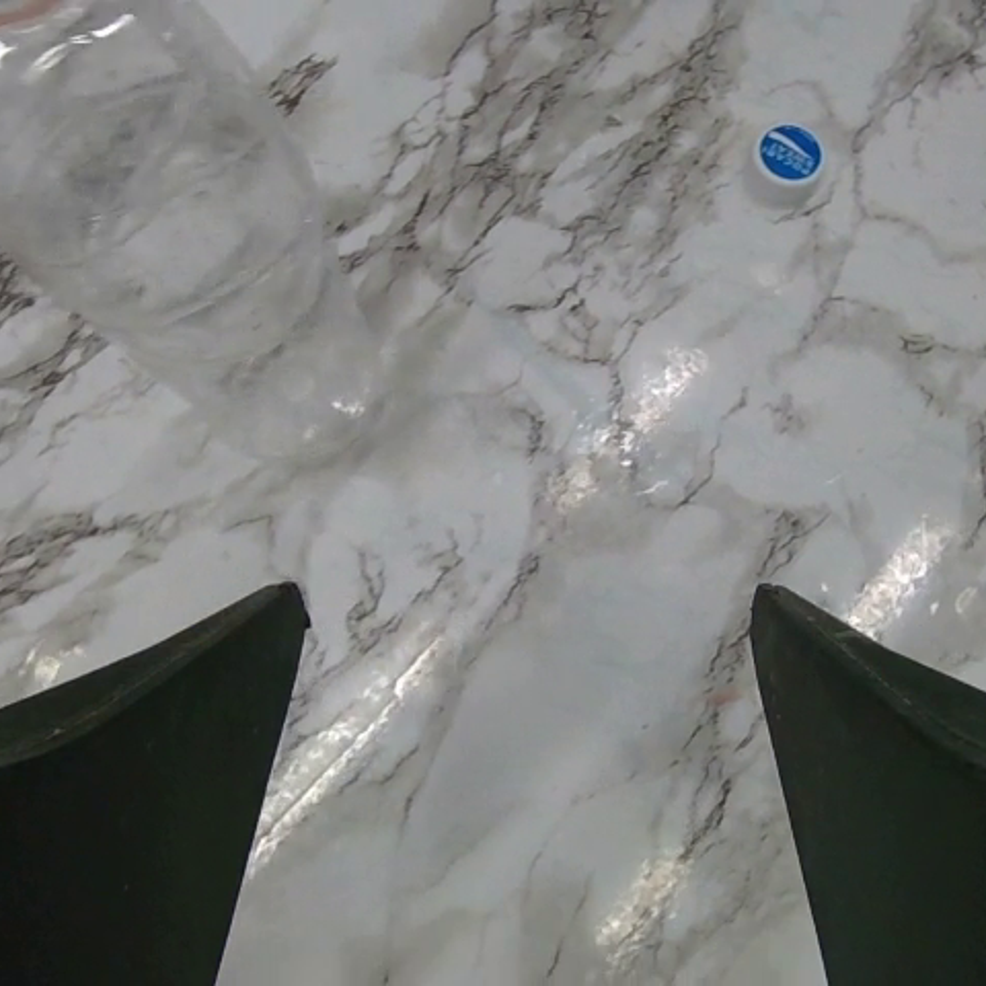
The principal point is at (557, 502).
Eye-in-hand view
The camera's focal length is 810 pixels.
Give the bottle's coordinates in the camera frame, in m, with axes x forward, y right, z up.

0.134, -0.076, 0.061

